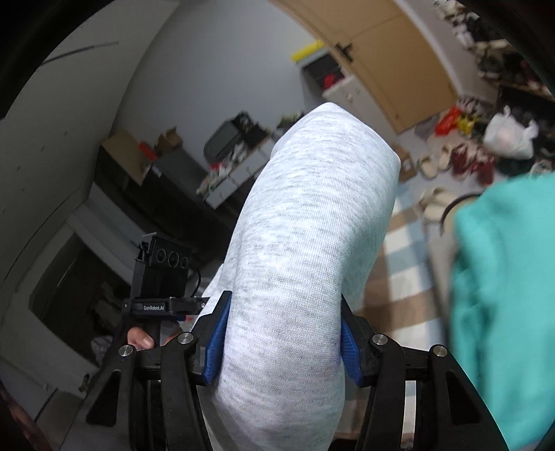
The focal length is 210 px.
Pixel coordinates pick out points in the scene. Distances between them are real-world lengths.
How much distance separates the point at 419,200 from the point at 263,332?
1.141 m

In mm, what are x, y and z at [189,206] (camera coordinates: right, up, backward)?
(-953, 331, -2019)

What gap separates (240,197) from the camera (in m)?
2.189

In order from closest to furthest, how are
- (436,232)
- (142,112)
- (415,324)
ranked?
(415,324) < (436,232) < (142,112)

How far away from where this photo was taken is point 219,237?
2.241m

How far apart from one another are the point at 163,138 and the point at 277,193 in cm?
239.7

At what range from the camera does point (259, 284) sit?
97mm

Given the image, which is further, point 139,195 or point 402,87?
point 139,195

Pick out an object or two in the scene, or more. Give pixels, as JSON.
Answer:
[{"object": "wooden door", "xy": [378, 52]}, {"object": "teal garment", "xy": [502, 295]}]

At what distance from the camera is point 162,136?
6.038 feet

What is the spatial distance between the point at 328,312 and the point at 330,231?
39 millimetres

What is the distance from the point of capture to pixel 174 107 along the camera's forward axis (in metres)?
1.753

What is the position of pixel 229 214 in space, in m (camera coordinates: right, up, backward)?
(-0.554, 0.250, -2.127)

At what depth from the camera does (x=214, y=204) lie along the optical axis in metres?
1.953

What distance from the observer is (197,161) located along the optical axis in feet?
7.073

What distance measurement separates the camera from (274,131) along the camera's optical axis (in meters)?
1.707

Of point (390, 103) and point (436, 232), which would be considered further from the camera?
point (390, 103)

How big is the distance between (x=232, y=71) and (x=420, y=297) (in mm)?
2108
